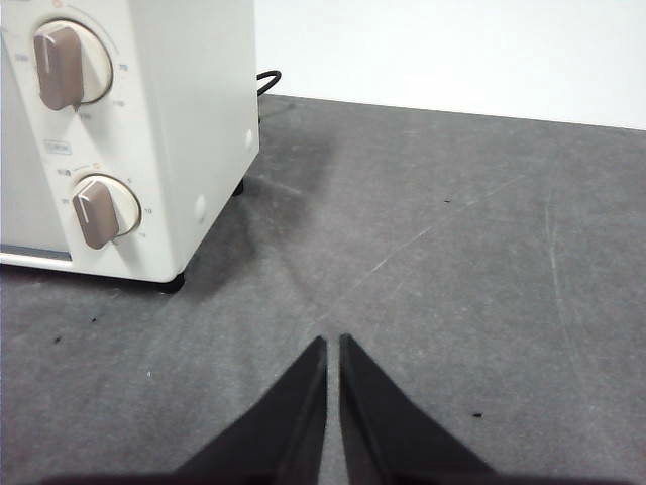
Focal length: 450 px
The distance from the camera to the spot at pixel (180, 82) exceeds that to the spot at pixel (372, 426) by 166 millimetres.
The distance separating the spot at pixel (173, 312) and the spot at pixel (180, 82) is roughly 140 millimetres.
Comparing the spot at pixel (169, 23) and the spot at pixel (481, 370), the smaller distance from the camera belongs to the spot at pixel (169, 23).
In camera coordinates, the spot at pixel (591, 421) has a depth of 243 millimetres.
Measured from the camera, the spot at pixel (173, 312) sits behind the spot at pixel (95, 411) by 61 millimetres.
